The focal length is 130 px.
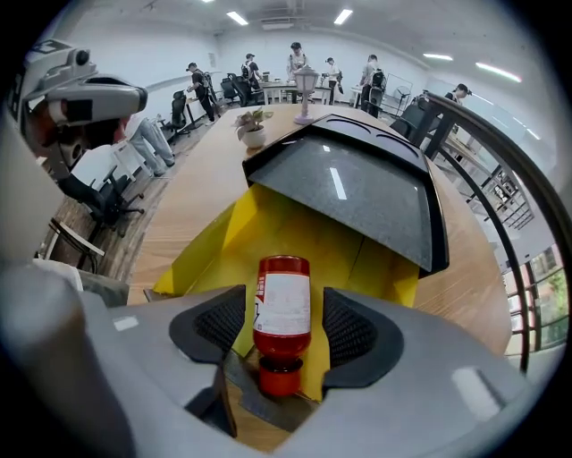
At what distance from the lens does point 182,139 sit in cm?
254.8

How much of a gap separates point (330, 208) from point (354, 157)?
10.5 cm

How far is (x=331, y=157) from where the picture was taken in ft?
0.523

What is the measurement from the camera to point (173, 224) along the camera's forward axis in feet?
0.616

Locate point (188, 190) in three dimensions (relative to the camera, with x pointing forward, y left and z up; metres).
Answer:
(0.233, 0.193, 0.072)

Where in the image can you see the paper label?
(284, 300)

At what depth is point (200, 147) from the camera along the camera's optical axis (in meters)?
0.340

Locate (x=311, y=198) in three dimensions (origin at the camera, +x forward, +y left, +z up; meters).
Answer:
(0.124, -0.025, 0.026)

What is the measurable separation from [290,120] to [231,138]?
0.242 meters

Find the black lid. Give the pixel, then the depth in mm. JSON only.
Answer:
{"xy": [358, 192], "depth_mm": 128}

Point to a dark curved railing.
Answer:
(488, 139)

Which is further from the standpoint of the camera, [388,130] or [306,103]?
[388,130]

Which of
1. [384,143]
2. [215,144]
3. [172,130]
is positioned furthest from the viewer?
[172,130]

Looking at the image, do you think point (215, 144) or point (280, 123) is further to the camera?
point (280, 123)

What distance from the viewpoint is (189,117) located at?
2937 millimetres

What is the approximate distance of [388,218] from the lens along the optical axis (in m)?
0.111

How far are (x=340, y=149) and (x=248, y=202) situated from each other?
0.148 metres

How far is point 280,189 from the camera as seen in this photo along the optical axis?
5.11 inches

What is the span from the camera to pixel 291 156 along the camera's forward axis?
0.523 feet

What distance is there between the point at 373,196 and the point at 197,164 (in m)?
0.366
